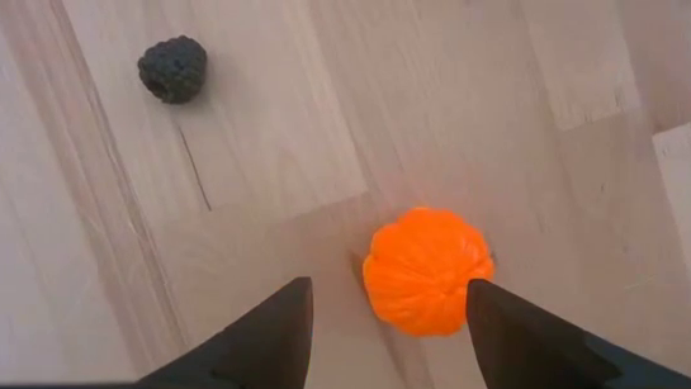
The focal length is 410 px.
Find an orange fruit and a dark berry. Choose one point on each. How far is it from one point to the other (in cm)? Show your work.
Orange fruit: pixel (427, 271), depth ≈ 15.2 cm
Dark berry: pixel (173, 67), depth ≈ 15.2 cm
Difference across the image ≈ 12.1 cm
Depth difference = 15.2 − 15.2 = 0.0 cm
Straight-line distance = √(difference across the image² + depth difference²) = √(12.1² + 0.0²) = 12.1 cm
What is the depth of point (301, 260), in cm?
18.0
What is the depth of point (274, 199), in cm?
17.7
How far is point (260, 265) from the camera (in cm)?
17.8
